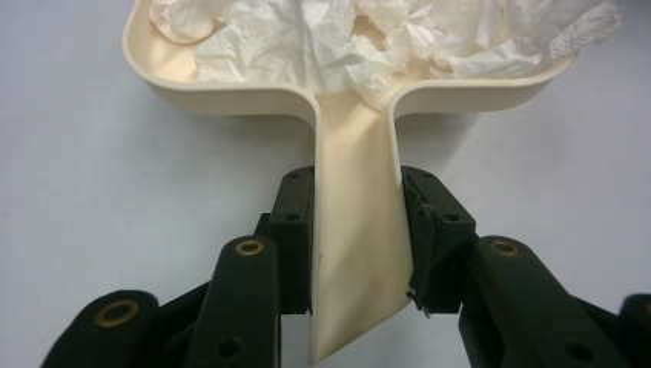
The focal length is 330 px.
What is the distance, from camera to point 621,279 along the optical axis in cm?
14.3

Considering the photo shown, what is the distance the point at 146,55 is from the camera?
11.8 centimetres

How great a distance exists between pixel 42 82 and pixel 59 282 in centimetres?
13.6

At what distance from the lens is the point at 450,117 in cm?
18.4

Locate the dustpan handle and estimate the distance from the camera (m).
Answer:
(356, 230), 0.095 m

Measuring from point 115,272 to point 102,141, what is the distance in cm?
7.6

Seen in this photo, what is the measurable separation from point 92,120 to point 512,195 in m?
0.230

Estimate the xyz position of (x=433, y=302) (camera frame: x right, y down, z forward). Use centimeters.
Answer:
(2.4, 2.6, 7.4)

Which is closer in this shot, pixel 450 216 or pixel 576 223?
pixel 450 216

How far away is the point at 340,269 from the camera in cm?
9.1

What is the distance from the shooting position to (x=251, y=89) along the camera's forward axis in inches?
3.92

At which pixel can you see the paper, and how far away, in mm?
[369,34], 142 mm

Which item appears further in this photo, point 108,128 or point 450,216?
point 108,128

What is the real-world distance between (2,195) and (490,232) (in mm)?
239

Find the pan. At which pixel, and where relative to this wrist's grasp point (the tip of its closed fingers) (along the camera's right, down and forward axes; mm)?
(231, 95), offset (-39, -35, -11)

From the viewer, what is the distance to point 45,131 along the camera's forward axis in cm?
18.7

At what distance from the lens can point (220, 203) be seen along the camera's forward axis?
0.164 m

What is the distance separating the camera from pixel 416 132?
0.180m

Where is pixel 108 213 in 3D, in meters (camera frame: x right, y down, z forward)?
(-0.106, 0.014, 0.161)

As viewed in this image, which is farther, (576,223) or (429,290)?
(576,223)
